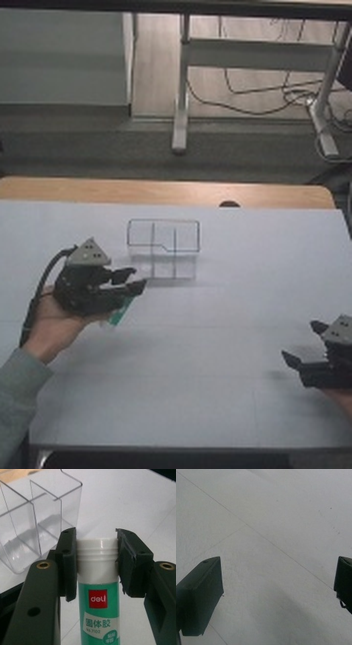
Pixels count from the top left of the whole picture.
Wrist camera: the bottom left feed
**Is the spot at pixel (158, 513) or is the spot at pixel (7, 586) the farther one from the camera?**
spot at pixel (158, 513)

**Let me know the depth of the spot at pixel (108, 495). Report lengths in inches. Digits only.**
14.0

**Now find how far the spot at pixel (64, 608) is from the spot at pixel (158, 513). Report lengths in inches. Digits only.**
11.1

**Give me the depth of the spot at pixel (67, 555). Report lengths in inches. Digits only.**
3.1

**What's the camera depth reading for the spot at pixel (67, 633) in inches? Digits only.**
7.3

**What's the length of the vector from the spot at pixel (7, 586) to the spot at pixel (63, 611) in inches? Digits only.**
3.2

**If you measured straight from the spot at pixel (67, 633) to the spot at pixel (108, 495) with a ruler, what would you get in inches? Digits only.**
11.5

